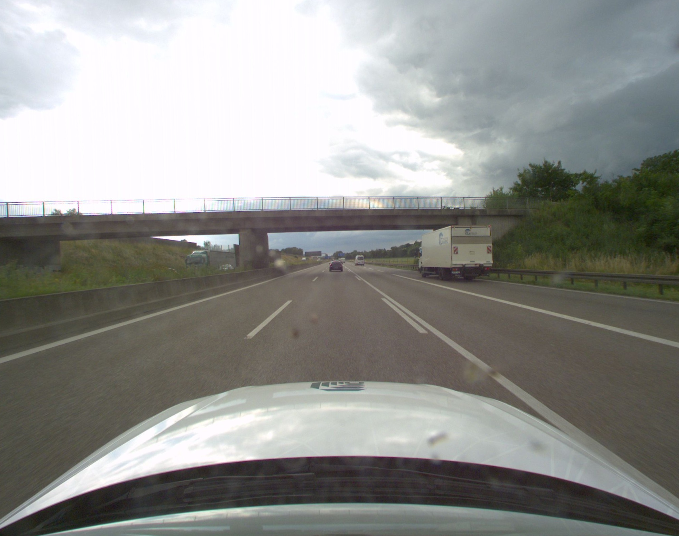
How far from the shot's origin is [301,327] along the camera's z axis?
733 centimetres

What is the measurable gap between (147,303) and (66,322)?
3100 millimetres

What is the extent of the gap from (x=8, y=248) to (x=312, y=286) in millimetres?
29640

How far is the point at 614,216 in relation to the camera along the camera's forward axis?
31121 millimetres

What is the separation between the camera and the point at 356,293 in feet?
48.4

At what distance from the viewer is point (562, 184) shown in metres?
51.7

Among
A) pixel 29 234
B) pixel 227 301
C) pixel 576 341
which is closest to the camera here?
pixel 576 341

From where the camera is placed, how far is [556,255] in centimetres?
2211

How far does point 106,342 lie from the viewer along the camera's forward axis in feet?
21.0

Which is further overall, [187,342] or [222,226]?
[222,226]

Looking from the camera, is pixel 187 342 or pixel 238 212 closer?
pixel 187 342

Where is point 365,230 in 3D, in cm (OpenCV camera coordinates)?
(312, -459, 4010)

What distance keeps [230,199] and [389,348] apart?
86.8 feet

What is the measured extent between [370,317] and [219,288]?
1080 cm

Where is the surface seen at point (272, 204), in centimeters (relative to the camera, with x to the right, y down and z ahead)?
(-613, -572, 2953)

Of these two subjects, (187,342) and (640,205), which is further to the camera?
(640,205)

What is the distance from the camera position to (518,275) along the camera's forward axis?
77.4ft

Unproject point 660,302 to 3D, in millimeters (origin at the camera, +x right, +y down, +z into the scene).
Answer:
(9750, 1007, 10223)

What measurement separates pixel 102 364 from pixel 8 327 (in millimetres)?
2743

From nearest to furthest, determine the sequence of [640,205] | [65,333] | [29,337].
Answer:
1. [29,337]
2. [65,333]
3. [640,205]

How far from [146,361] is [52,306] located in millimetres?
3765

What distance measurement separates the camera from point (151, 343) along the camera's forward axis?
6.25m

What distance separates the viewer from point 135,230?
28.2 metres
